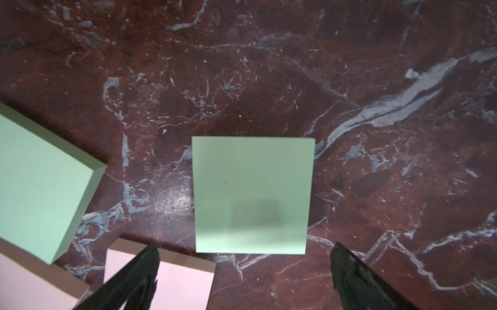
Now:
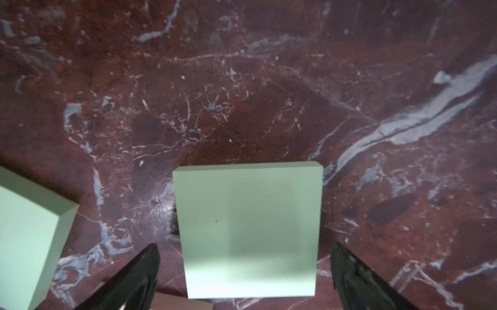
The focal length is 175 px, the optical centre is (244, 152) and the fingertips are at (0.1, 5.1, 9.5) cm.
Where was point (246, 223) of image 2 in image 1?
[249, 188]
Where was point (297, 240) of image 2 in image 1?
[291, 203]
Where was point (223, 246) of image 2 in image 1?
[227, 209]
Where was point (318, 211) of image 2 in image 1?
[310, 181]
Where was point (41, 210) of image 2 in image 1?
[78, 163]
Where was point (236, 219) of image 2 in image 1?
[241, 184]
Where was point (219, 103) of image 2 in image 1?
[233, 84]
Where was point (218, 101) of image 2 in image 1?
[232, 82]
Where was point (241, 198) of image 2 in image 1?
[246, 164]
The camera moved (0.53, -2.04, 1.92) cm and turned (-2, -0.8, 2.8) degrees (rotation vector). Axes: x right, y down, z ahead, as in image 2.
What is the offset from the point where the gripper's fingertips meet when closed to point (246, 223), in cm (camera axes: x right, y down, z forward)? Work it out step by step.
In image 1: (249, 188)
Lens distortion: small
Without the rotation = (249, 188) rotated by (2, 0.8, -2.8) degrees = (253, 181)
Disparity in y = 181 - 223 = -42 px
Pixels from centre = 181 - 152 = 29 px
Depth = (focal length * move down - pixels from centre * move ahead) / disparity = (175 * (-2.04) - 29 * 1.92) / (-42) = (-357 - 55.68) / (-42) = -412.68 / (-42) = 9.8 cm
Right of the camera ~ 0.1 cm
Down from the camera ~ 3.7 cm
Offset = (right, down, depth) - fingertips = (0.1, 3.7, 9.8) - (0.1, 5.1, 9.5) = (0.0, -1.4, 0.3) cm
Would closing now pinch that exact spot? maybe
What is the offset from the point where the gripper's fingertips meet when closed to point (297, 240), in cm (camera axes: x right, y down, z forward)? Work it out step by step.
In image 1: (291, 203)
Lens distortion: small
Without the rotation = (291, 203) rotated by (2, 0.8, -2.8) degrees = (295, 194)
Disparity in y = 194 - 240 = -46 px
Pixels from centre = 194 - 152 = 42 px
Depth = (focal length * move down - pixels from centre * move ahead) / disparity = (175 * (-2.04) - 42 * 1.92) / (-46) = (-357 - 80.64) / (-46) = -437.64 / (-46) = 9.5 cm
Right of the camera ~ 2.9 cm
Down from the camera ~ 4.5 cm
Offset = (right, down, depth) - fingertips = (2.9, 4.5, 9.5) - (0.1, 5.1, 9.5) = (2.8, -0.6, 0.0) cm
Would closing now pinch that exact spot? maybe
